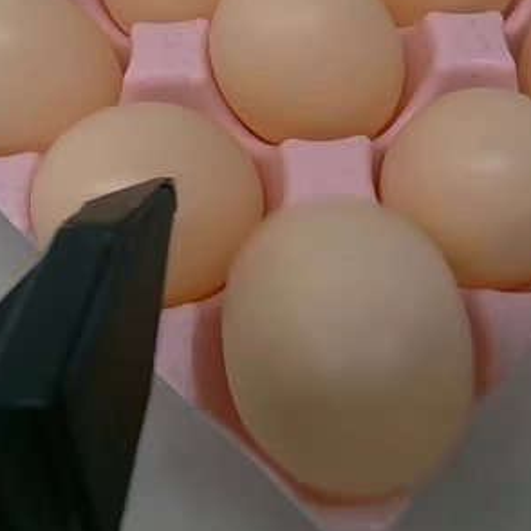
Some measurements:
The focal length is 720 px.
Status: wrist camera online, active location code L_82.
Q1. What's the distance from my viewpoint to the corner egg at column 347, row 345? In metres, please.
A1. 0.096

Q2. Check whether the width of the corner egg at column 347, row 345 is under 0.02 m.
A2. No.

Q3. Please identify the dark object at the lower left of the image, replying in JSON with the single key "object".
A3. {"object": "black gripper finger"}

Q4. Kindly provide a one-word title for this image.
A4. Eggs

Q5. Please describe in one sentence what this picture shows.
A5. The picture shows several light brown eggs resting in a pink tray on a grey surface, with a black gripper finger at the lower left.

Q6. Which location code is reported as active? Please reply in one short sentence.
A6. The active location code is L_82.

